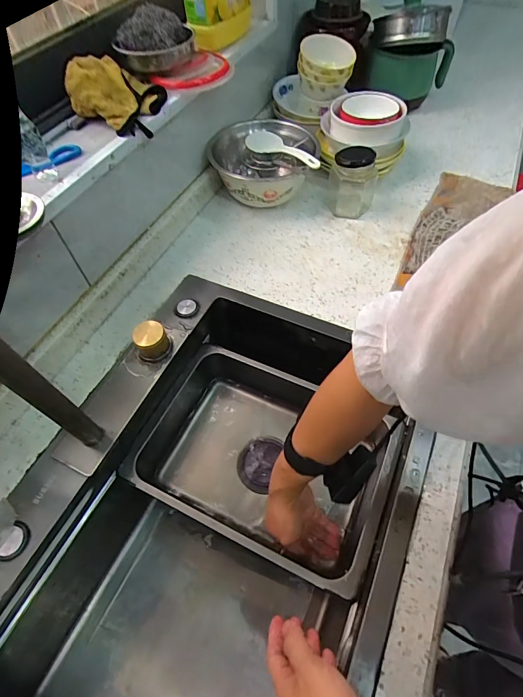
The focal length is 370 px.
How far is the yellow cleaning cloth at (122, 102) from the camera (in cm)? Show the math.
Edge pixels: (66, 65), (161, 110)
Physical size: about 15.9 cm
Apparent size = sqrt((161 - 66)^2 + (110 - 65)^2) = 105 px
Distance from the camera = focal length * physical size / apparent size = 370 * 15.9 / 105 = 56.0 cm
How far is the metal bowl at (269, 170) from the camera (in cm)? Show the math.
Edge pixels: (206, 156), (319, 156)
Physical size: about 22.6 cm
Apparent size = 319 - 206 = 113 px
Distance from the camera = focal length * physical size / apparent size = 370 * 22.6 / 113 = 74.0 cm
